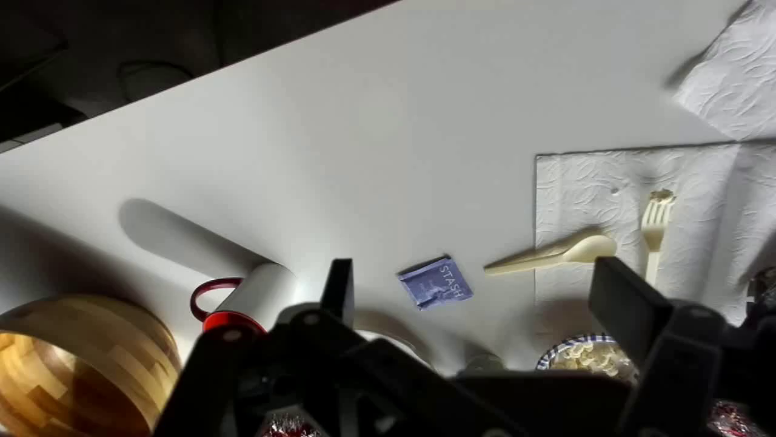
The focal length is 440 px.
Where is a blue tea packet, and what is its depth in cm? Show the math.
Pixel: (436, 283)
Opposite edges: (408, 293), (462, 274)
Apparent size = sqrt((462 - 408)**2 + (293 - 274)**2) = 57 px
True size ~ 7.5 cm
Distance from the camera = focal length * true size / apparent size = 440 * 7.5 / 57 = 57.9 cm
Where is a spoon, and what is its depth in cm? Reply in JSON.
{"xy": [555, 257], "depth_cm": 50.1}
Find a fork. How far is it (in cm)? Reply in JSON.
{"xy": [655, 227], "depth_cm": 46.1}
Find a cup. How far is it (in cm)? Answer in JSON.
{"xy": [260, 298], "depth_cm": 53.5}
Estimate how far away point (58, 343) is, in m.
0.563
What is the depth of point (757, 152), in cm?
41.0
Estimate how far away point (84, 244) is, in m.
0.662
